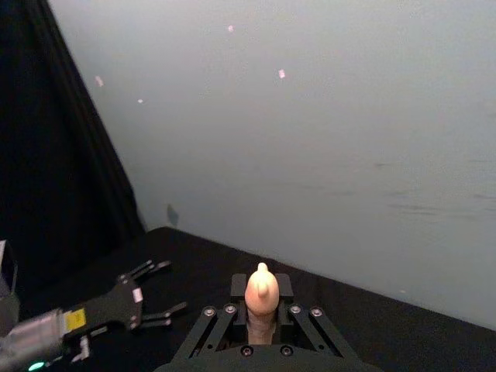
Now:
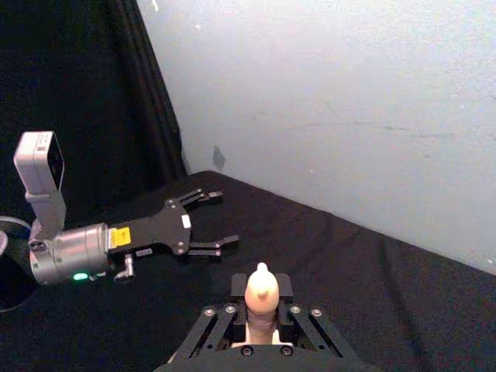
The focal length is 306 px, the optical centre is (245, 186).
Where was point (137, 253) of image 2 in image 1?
[92, 333]
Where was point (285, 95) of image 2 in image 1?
[222, 161]
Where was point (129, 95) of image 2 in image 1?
[79, 163]
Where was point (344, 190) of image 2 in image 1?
[283, 239]
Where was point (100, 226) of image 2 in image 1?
[55, 313]
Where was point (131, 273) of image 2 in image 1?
[87, 355]
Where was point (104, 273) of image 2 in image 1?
[60, 357]
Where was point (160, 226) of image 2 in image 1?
[113, 303]
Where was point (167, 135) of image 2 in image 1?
[119, 196]
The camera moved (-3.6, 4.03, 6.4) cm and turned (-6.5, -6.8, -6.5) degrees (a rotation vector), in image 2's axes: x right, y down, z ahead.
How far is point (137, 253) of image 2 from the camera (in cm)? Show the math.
In image 1: (92, 333)
Lens distortion: small
Without the rotation = (92, 333) rotated by (6.5, 6.8, 6.5) degrees = (128, 272)
Disparity in y = 272 - 253 = 19 px
Pixels from centre = 272 - 186 = 86 px
Depth = (focal length * move down - pixels from centre * move ahead) / disparity = (306 * 4.03 - 86 * 6.4) / 19 = (1233.18 - 550.4) / 19 = 682.78 / 19 = 35.9 cm
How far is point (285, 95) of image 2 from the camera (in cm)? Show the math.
In image 1: (222, 161)
Lens distortion: small
Without the rotation = (222, 161) rotated by (6.5, 6.8, 6.5) degrees = (263, 125)
Disparity in y = 125 - 95 = 30 px
Pixels from centre = 125 - 186 = -61 px
Depth = (focal length * move down - pixels from centre * move ahead) / disparity = (306 * 4.03 - (-61) * 6.4) / 30 = (1233.18 - (-390.4)) / 30 = 1623.58 / 30 = 54.1 cm
